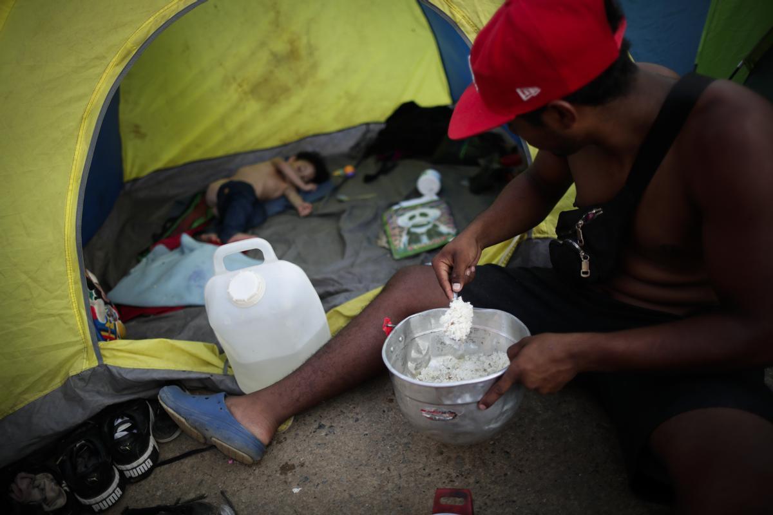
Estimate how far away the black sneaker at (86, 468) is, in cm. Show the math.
Edge pixels: (69, 435), (108, 508)
Real size parallel to the image plane ≈ 24.2 cm
Apparent size = √((108 − 69)² + (508 − 435)²) = 83 px
Focal length ≈ 540 px
Distance = focal length × real size / apparent size = 540 × 24.2 / 83 = 157.4 cm
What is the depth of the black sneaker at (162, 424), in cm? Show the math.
Edge pixels: (149, 400), (170, 441)
Real size parallel to the image plane ≈ 15.2 cm
Apparent size = √((170 − 149)² + (441 − 400)²) = 46 px
Distance = focal length × real size / apparent size = 540 × 15.2 / 46 = 178.4 cm
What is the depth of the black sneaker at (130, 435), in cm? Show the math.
Edge pixels: (124, 402), (141, 480)
Real size parallel to the image plane ≈ 24.2 cm
Apparent size = √((141 − 124)² + (480 − 402)²) = 80 px
Distance = focal length × real size / apparent size = 540 × 24.2 / 80 = 163.3 cm
